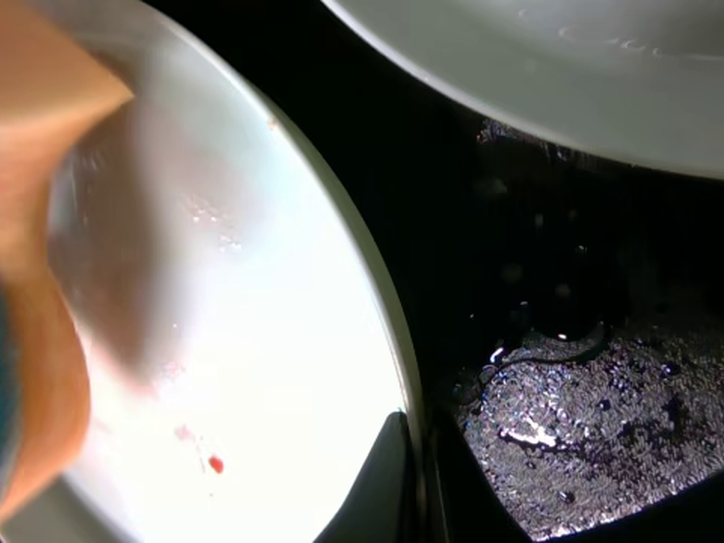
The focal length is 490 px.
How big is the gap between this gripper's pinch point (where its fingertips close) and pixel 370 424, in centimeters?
1.8

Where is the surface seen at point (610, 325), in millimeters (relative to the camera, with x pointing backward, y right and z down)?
(-89, 47, 10)

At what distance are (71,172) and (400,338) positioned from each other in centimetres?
10.4

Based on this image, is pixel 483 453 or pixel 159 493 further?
pixel 159 493

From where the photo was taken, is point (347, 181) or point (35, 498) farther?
point (35, 498)

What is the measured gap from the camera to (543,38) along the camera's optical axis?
2.93 inches

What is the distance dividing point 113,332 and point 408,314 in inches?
3.65

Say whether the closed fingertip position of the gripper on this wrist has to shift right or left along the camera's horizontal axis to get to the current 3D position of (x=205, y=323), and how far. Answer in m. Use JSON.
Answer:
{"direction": "left", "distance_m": 0.049}

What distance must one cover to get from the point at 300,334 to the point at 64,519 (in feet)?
0.433

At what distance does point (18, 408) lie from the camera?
0.122 meters

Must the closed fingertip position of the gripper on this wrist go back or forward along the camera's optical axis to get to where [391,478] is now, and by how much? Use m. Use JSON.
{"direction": "back", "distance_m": 0.027}

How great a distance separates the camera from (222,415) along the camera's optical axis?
13.7 cm

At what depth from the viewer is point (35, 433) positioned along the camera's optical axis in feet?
0.417

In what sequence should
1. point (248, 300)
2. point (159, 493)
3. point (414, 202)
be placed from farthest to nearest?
point (159, 493), point (248, 300), point (414, 202)

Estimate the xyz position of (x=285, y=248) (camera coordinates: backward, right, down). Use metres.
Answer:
(-0.111, -0.017, -0.005)

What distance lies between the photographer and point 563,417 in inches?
3.92

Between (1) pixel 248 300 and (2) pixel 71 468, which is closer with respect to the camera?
(1) pixel 248 300

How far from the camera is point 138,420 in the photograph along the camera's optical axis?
15.7cm

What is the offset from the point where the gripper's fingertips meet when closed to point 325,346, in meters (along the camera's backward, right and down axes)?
(-0.019, -0.017, -0.017)

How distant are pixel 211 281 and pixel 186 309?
14 millimetres

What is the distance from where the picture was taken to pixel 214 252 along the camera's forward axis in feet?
0.403

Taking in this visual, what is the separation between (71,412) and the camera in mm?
138

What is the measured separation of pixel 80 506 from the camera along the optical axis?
0.594ft

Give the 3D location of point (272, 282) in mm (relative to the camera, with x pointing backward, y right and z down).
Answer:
(-116, -21, 3)

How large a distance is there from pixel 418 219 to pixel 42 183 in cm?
9.5

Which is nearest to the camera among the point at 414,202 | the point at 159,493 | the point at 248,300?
the point at 414,202
